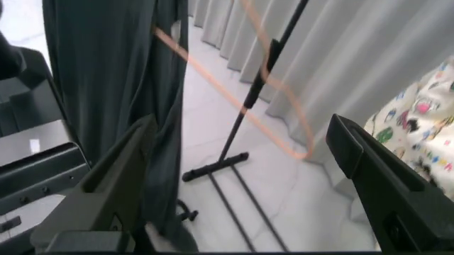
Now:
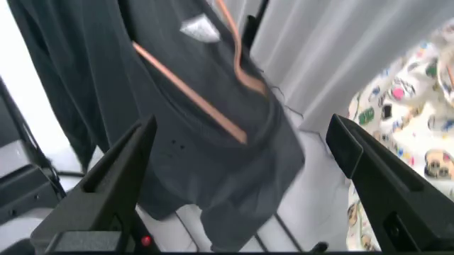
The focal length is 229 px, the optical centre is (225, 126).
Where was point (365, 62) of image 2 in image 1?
[371, 96]
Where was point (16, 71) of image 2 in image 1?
hidden
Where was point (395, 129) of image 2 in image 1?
[427, 138]
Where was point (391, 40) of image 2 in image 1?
[395, 77]
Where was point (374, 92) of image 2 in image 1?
[390, 114]
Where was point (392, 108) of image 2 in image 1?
[418, 121]
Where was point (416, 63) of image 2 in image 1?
[437, 82]
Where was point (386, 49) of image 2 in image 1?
[390, 85]
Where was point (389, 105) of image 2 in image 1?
[414, 120]
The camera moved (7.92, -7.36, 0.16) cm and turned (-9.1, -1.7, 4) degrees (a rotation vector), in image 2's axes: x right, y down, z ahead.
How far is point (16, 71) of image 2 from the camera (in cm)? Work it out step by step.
Same point in image 1: hidden, so can't triangulate
Depth by eye: about 120.2 cm
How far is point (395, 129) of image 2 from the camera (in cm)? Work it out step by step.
Same point in image 1: (427, 138)
Lens distortion: too large to triangulate
Depth by eye: about 38.8 cm
